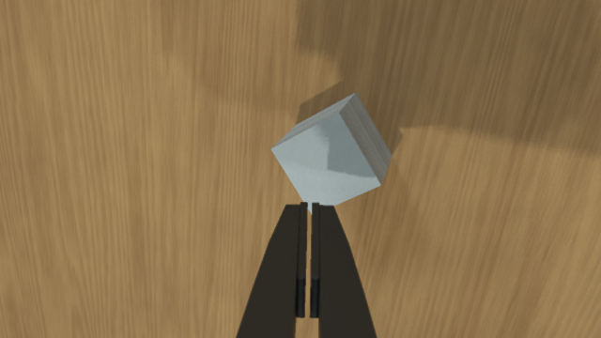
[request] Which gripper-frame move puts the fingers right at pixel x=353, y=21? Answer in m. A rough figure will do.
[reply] 0.01 m to the right, 0.04 m up and 0.06 m forward
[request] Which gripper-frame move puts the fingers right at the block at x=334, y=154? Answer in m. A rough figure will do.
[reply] 0.01 m to the right, 0.00 m up and 0.03 m forward
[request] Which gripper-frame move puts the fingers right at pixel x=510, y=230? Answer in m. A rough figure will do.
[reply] 0.07 m to the right, 0.03 m down and 0.03 m forward
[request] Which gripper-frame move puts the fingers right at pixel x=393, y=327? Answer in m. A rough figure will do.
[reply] 0.03 m to the right, 0.08 m down and 0.04 m forward
